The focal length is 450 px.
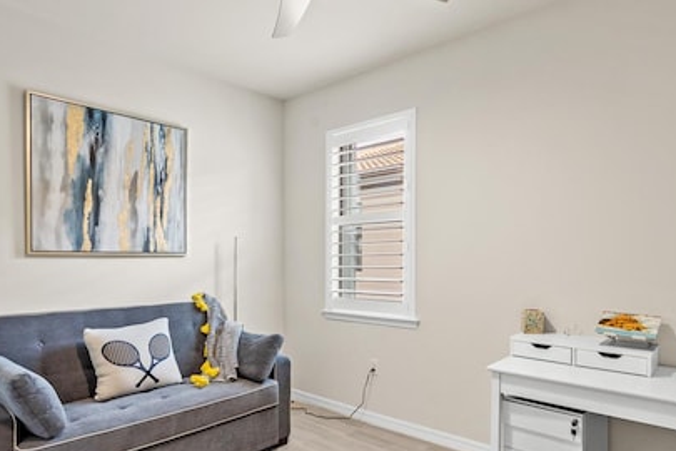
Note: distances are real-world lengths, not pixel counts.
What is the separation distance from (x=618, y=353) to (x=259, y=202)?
296 cm

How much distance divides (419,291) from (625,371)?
4.57 feet

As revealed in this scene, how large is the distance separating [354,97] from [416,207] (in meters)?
1.06

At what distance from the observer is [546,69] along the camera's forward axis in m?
2.50

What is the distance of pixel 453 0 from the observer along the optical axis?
2.52 meters

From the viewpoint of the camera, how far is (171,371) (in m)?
2.77

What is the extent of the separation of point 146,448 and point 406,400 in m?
1.64

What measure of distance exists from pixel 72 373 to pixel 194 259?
1.17 m

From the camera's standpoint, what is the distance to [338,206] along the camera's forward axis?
369 centimetres

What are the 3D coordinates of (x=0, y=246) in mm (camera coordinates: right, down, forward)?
(-1858, 134, 2702)

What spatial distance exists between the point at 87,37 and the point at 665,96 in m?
3.32

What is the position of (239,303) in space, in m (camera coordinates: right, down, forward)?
(-0.79, 0.66, 3.78)

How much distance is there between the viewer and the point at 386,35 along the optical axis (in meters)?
2.93

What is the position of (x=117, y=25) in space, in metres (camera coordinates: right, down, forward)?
(-1.31, -1.18, 2.97)

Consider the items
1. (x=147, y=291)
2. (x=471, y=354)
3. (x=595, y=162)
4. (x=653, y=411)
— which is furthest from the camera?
(x=147, y=291)

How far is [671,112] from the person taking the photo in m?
2.05

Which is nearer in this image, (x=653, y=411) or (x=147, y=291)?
(x=653, y=411)

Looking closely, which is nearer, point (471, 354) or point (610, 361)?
point (610, 361)

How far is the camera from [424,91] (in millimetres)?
3084

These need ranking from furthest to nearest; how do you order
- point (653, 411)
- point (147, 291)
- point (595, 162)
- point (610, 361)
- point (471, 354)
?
point (147, 291), point (471, 354), point (595, 162), point (610, 361), point (653, 411)

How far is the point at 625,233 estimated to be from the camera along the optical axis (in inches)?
84.5

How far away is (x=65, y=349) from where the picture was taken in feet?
8.59

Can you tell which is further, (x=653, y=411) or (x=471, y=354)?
(x=471, y=354)
